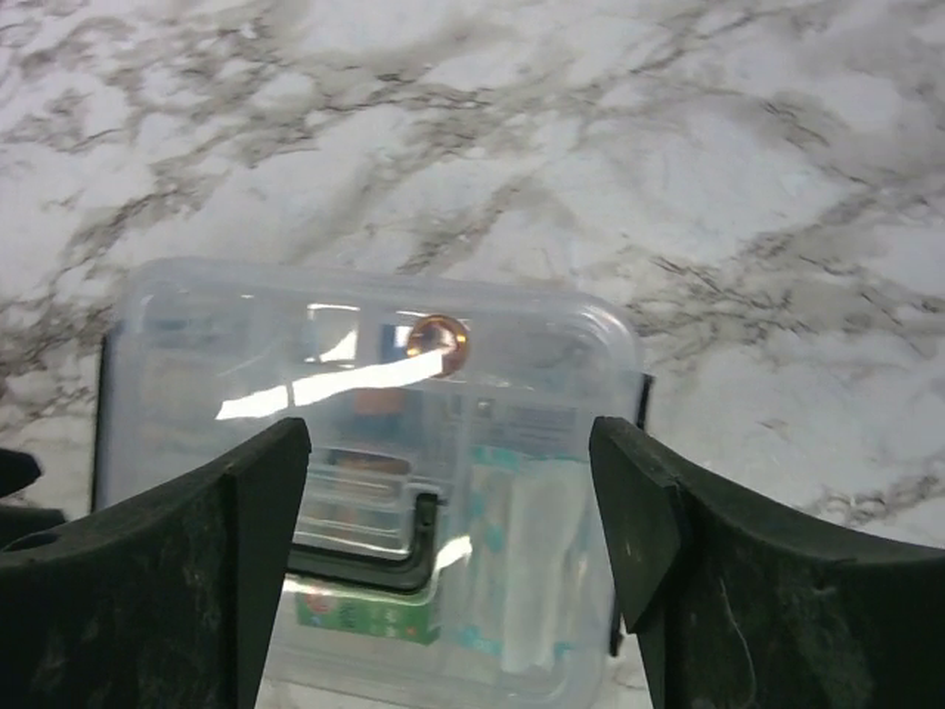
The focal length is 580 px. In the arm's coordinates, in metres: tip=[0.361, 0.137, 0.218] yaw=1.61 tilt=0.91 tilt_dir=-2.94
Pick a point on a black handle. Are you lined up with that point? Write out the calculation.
Black handle: at (405, 575)
Spot straight below the gripper: (491, 407)
Offset right in the image ≈ -0.033 m
Offset up in the image ≈ -0.065 m
Image right, in the arm's axes = (cos(yaw), sin(yaw)) = (cos(1.61), sin(1.61)) = (-0.039, 0.999)
Image up, in the arm's axes = (-sin(yaw), cos(yaw)) = (-0.999, -0.039)
Move = offset right · image right + offset up · image up = -0.033 · (-0.039, 0.999) + (-0.065) · (-0.999, -0.039) = (0.066, -0.030) m
New position = tip + move = (0.361, 0.137) + (0.066, -0.030) = (0.427, 0.107) m
Length of the move = √(0.066² + (-0.030)²) = 0.072 m
Lined up (within 0.02 m)? 0.072 ≥ 0.02, so no
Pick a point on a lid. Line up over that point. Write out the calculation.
Lid: at (451, 584)
Spot straight below the gripper: (491, 407)
Offset right in the image ≈ -0.017 m
Offset up in the image ≈ -0.070 m
Image right, in the arm's axes = (cos(yaw), sin(yaw)) = (cos(1.61), sin(1.61)) = (-0.039, 0.999)
Image up, in the arm's axes = (-sin(yaw), cos(yaw)) = (-0.999, -0.039)
Move = offset right · image right + offset up · image up = -0.017 · (-0.039, 0.999) + (-0.070) · (-0.999, -0.039) = (0.071, -0.014) m
New position = tip + move = (0.361, 0.137) + (0.071, -0.014) = (0.432, 0.123) m
Length of the move = √(0.071² + (-0.014)²) = 0.072 m
Already lined up (within 0.02 m)? 0.072 ≥ 0.02, so no
